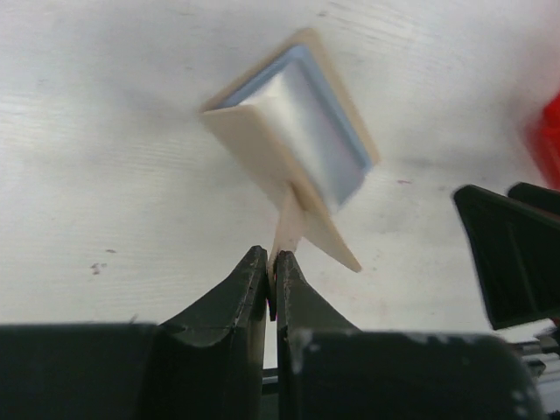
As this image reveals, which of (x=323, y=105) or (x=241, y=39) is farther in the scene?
(x=323, y=105)

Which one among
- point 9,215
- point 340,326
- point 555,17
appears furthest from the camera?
point 555,17

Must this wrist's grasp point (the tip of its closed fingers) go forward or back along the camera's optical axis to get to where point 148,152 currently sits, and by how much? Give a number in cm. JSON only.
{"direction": "forward", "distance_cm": 7.4}

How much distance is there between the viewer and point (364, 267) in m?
0.33

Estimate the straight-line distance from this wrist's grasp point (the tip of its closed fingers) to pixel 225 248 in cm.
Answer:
12.7

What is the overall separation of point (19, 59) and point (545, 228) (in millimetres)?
266

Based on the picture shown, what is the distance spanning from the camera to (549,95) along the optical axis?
11.98 inches

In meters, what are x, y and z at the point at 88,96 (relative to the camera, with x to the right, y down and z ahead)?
(-0.101, -0.060, 0.200)

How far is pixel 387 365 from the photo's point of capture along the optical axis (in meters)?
0.03

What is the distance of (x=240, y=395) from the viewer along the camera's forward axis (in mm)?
68

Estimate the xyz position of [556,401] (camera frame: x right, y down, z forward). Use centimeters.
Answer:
(47.0, 32.4, 62.3)

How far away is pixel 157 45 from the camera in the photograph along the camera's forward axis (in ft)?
0.66

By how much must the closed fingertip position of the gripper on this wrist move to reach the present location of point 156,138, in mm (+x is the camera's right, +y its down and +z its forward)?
(-69, -60, 72)

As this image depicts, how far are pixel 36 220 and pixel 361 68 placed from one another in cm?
21.8

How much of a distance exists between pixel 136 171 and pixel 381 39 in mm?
171

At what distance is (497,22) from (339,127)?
5.32 inches

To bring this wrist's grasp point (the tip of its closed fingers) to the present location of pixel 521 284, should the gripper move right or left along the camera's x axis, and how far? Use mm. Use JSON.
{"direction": "right", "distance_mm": 123}

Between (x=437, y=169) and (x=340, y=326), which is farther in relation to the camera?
(x=437, y=169)

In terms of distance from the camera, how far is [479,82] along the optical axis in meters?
0.28

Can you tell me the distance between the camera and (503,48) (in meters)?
0.27

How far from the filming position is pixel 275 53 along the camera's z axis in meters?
0.22

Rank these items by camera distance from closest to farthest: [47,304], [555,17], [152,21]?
[152,21] < [47,304] < [555,17]

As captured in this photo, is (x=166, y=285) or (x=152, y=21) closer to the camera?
(x=152, y=21)

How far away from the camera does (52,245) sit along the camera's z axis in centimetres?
23.0

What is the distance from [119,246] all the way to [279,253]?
0.486ft

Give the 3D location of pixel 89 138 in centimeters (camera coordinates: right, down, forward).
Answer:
(-10.5, -3.9, 21.0)

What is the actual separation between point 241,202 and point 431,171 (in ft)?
0.51
